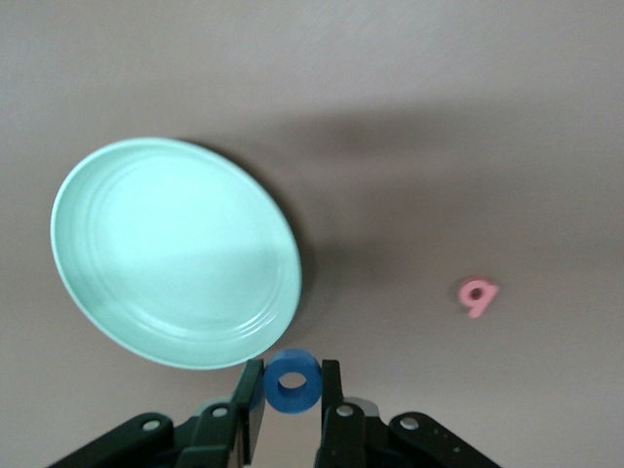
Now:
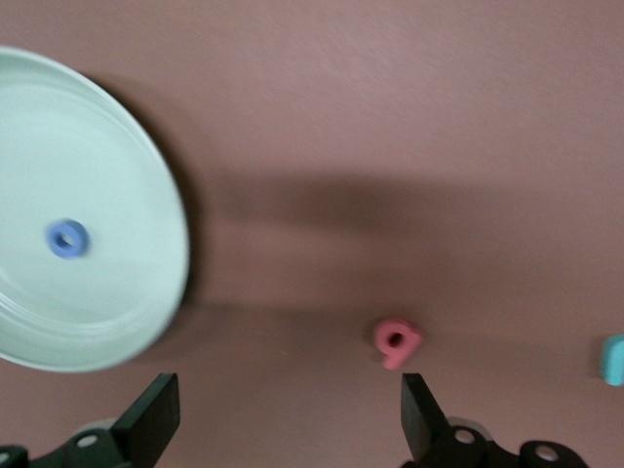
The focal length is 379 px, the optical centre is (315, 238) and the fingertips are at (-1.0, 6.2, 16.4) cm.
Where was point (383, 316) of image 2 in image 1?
[462, 277]
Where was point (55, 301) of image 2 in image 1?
[198, 316]
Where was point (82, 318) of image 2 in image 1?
[223, 325]
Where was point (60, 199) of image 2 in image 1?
[187, 237]
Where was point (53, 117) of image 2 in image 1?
[169, 176]
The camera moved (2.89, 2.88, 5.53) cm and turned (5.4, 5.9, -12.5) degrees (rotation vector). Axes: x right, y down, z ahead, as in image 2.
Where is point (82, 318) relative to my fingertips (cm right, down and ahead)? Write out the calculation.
Same point in image 1: (223, 325)
Lens distortion: small
With the camera's turn undone = (223, 325) rotated by (-5.4, -5.9, 12.5) degrees = (156, 339)
Shift in x = 156 - 82 = 74 px
Pixels from centre = 156 - 315 = -159 px
Depth = (focal length * move right - pixels from centre * move ahead) / shift = (379 * 2.89 - (-159) * 5.53) / 74 = (1095.31 - (-879.27)) / 74 = 1974.58 / 74 = 26.7 cm
Right of the camera = (x - centre x) * depth / focal length = (82 - 315) * 26.7 / 379 = -16.4 cm
Down from the camera = (y - centre y) * depth / focal length = (318 - 238) * 26.7 / 379 = 5.6 cm
From the fingertips = (right, down, depth) - fingertips = (-16.4, 5.6, 26.7) - (-1.0, 6.2, 16.4) = (-15.4, -0.6, 10.3) cm
Would the fingertips close on that exact spot? no
